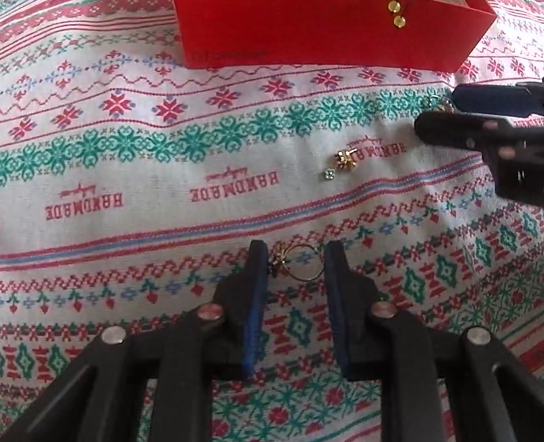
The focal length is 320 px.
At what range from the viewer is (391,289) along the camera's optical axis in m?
0.129

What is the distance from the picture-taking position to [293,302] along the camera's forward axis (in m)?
0.126

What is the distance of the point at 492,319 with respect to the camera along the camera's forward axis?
123mm

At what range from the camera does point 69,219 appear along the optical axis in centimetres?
12.1

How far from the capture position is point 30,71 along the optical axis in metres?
0.133

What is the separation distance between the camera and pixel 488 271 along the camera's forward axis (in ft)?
0.438

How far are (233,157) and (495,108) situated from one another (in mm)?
150

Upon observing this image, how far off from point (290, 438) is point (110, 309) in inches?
3.41

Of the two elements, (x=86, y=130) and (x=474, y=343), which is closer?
(x=474, y=343)

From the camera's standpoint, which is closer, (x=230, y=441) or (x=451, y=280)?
(x=230, y=441)

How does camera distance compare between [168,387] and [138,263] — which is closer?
[168,387]

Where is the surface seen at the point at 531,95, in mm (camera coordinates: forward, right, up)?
(118, 140, 62)

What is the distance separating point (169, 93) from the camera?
15.2 cm

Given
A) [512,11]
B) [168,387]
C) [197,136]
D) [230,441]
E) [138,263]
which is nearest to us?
[168,387]

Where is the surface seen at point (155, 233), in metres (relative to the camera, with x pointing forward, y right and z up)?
(0.126, -0.048, -0.006)

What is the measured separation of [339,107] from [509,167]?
93 mm

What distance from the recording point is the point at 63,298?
11.6cm

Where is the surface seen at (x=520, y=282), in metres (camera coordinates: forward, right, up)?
(0.127, 0.127, -0.038)

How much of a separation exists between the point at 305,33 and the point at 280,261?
113mm

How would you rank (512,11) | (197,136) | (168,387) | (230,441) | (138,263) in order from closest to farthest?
(168,387)
(230,441)
(138,263)
(197,136)
(512,11)

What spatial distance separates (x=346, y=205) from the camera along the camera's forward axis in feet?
0.461

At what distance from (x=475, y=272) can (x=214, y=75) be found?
172 millimetres

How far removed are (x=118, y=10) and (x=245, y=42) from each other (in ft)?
0.332
